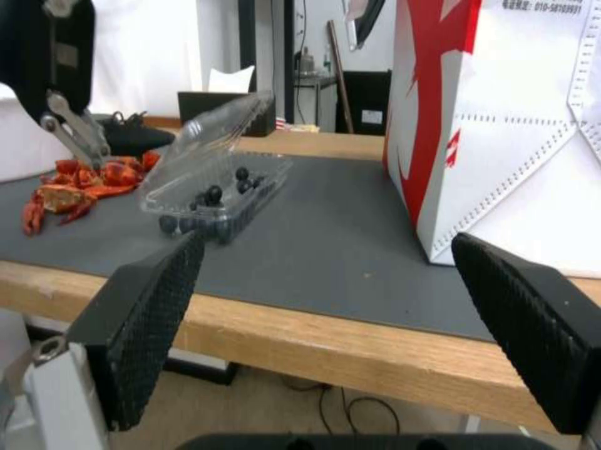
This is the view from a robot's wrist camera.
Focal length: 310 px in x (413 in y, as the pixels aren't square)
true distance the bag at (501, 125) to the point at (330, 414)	1017 mm
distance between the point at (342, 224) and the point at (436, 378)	184 mm
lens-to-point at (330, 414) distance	1080 mm
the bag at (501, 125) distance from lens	232 mm
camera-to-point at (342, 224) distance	342 mm
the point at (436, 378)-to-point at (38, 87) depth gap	28 mm
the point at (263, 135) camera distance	760 mm
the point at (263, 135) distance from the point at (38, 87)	575 mm
